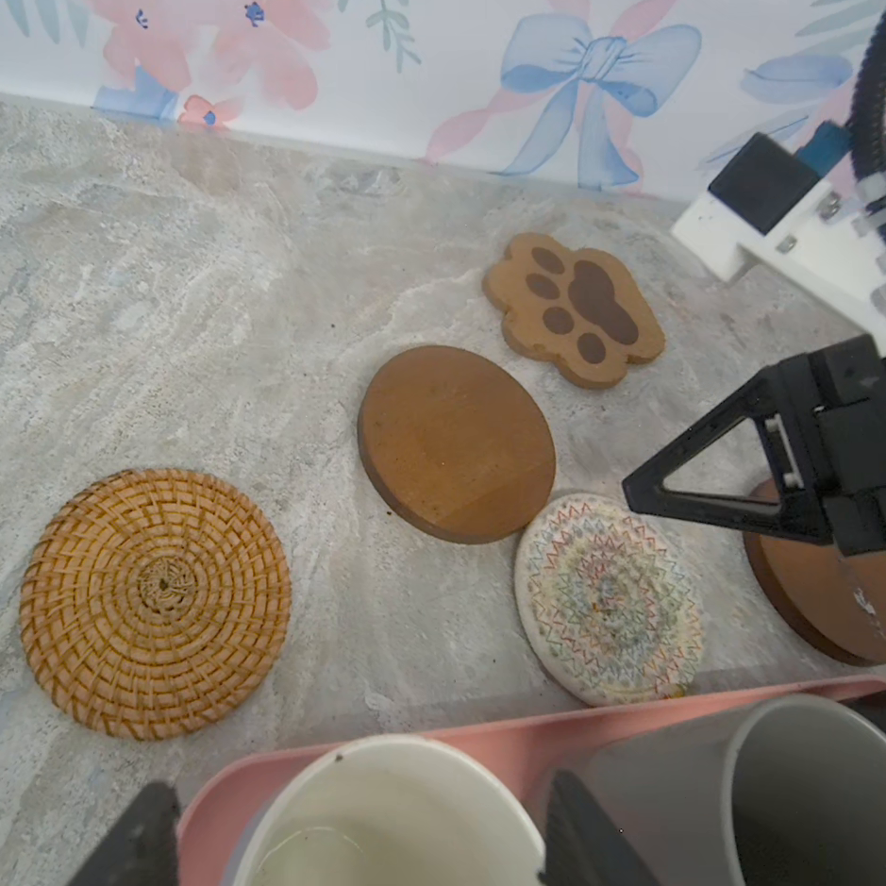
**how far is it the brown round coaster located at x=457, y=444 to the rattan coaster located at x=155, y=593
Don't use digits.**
sixteen centimetres

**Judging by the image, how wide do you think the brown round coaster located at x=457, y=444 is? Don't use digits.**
eleven centimetres

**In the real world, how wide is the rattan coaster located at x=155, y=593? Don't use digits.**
eleven centimetres

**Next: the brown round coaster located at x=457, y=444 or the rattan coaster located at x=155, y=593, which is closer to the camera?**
the rattan coaster

